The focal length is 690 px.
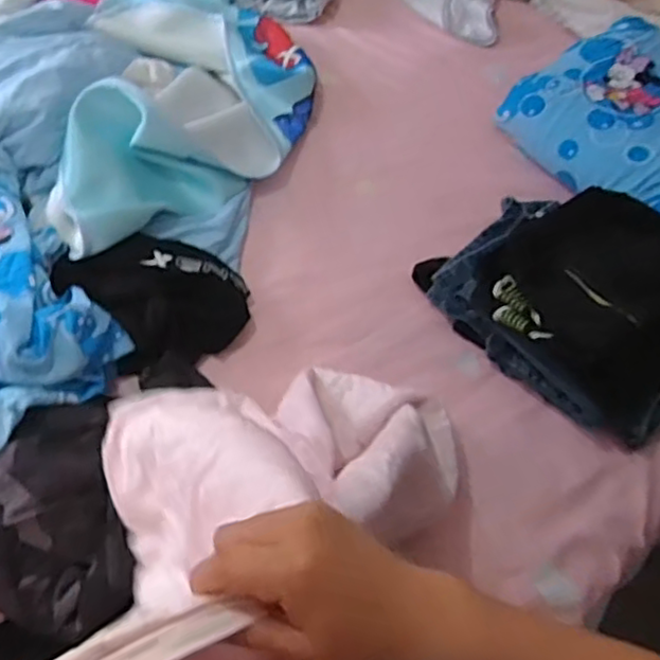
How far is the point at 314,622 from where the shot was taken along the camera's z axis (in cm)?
36.6

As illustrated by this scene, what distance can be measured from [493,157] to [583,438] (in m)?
0.527

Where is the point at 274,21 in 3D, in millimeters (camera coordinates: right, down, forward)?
(-116, -637, 1325)

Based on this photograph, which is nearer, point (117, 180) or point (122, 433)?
point (122, 433)

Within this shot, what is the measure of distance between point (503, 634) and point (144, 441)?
1.454 feet

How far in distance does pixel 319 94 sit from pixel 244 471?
0.957 meters

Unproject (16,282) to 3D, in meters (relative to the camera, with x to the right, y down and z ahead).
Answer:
(-0.423, -0.066, 0.891)

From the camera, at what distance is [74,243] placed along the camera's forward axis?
3.156 feet

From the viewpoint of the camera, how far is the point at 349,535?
0.393m

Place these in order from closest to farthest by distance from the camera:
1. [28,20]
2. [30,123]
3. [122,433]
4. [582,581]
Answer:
[122,433]
[582,581]
[30,123]
[28,20]

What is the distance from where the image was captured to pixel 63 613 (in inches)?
30.83

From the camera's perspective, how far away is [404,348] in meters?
1.054

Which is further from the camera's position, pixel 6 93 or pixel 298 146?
pixel 298 146

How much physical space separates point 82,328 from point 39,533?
0.240m

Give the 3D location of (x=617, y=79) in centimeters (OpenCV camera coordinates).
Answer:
(52.1, -46.6, 125.6)

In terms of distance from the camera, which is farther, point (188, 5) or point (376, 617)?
point (188, 5)

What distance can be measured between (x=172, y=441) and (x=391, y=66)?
980mm

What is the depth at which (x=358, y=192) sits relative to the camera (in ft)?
3.894

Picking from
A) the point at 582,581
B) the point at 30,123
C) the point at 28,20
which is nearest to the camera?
the point at 582,581

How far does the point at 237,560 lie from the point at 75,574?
511 millimetres

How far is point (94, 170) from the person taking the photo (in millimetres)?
1023

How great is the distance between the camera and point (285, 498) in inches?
19.66

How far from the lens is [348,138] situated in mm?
1228
